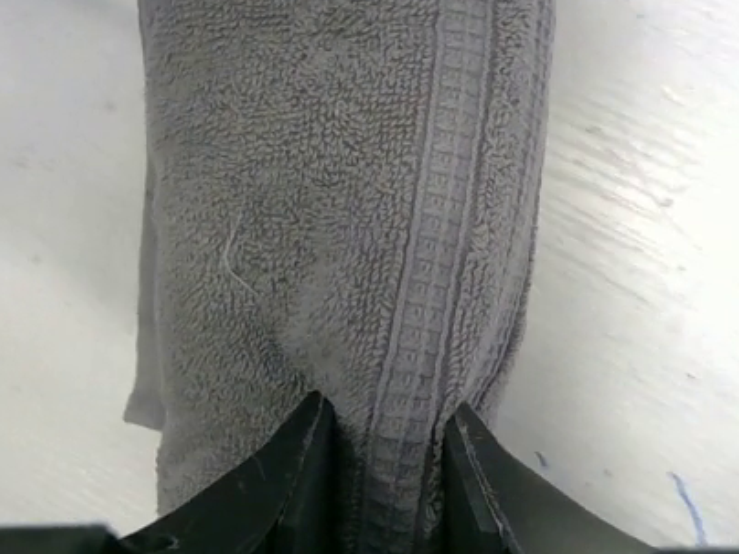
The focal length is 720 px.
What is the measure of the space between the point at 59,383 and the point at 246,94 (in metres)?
0.141

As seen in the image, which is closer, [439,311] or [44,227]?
[439,311]

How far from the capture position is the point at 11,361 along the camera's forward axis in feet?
0.802

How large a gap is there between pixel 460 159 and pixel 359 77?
0.082ft

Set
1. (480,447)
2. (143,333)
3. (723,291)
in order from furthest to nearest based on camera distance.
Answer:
(143,333) → (723,291) → (480,447)

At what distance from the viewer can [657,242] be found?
7.99 inches

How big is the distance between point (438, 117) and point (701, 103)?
0.109 metres

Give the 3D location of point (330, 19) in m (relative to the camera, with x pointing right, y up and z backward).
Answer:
(-0.007, 0.049, -0.141)

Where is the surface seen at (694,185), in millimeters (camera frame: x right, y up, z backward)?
(92, 26, -201)

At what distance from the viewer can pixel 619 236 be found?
0.673 feet

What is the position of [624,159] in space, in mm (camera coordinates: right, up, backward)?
(73, 33, -205)

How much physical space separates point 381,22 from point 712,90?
0.114 metres

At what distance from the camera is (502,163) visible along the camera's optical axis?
0.134m

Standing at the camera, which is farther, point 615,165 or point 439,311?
point 615,165

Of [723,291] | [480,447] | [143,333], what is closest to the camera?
[480,447]

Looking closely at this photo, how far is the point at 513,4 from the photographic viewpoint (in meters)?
0.136

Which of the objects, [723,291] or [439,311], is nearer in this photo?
[439,311]

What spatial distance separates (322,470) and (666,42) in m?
0.161

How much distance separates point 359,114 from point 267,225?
28 millimetres

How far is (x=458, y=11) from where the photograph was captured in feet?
0.438

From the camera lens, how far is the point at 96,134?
0.781 feet

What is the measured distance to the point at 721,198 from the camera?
0.655 ft

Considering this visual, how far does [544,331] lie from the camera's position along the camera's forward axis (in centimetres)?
20.9
